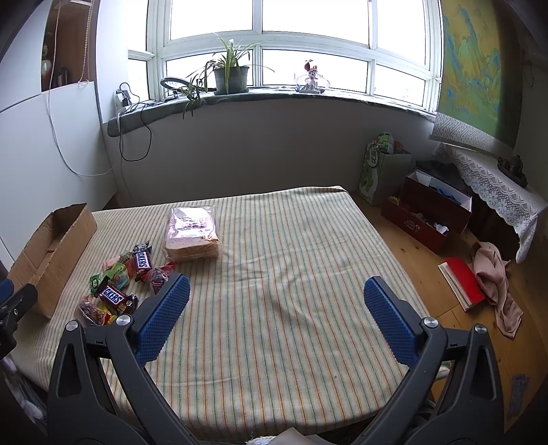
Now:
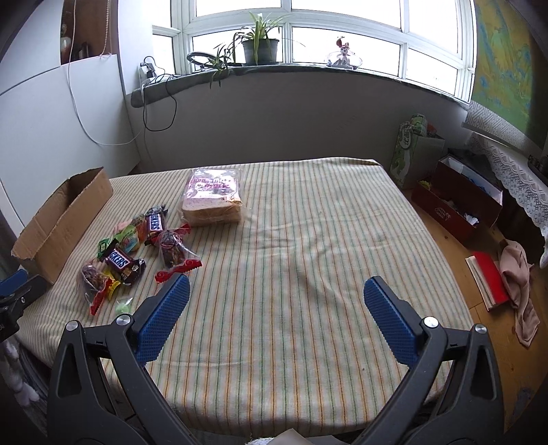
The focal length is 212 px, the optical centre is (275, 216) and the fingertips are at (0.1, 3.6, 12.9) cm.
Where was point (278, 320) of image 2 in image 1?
[259, 342]
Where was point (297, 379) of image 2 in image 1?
[279, 389]
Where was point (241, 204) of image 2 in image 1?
[218, 241]
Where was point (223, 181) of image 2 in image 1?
[201, 220]
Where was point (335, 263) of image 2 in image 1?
[304, 289]
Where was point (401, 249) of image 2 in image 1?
[364, 271]
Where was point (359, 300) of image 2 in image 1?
[327, 320]
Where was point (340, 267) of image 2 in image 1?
[308, 292]
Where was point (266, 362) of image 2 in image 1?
[252, 376]
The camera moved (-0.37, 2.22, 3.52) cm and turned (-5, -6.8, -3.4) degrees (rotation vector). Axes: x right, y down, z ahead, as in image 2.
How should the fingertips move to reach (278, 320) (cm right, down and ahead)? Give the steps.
Match in image 1: (259, 342)
Lens distortion: too large to triangulate
Estimated depth ≈ 17.8 cm
Right of the camera ≈ 0.3 cm
Down from the camera ≈ 9.6 cm
Offset = (right, down, depth) - fingertips = (0.3, 9.6, 17.8) - (0.1, 3.6, 12.9) = (0.2, 6.0, 4.9) cm
Between the fingers? no
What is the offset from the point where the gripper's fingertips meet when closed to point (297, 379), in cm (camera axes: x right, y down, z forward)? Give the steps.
Match in image 1: (279, 389)
Lens distortion: too large to triangulate
Estimated depth ≈ 13.5 cm
Right of the camera ≈ 1.8 cm
Down from the camera ≈ 13.4 cm
Offset = (right, down, depth) - fingertips = (1.8, 13.4, 13.5) - (0.1, 3.6, 12.9) = (1.7, 9.8, 0.6) cm
Between the fingers? no
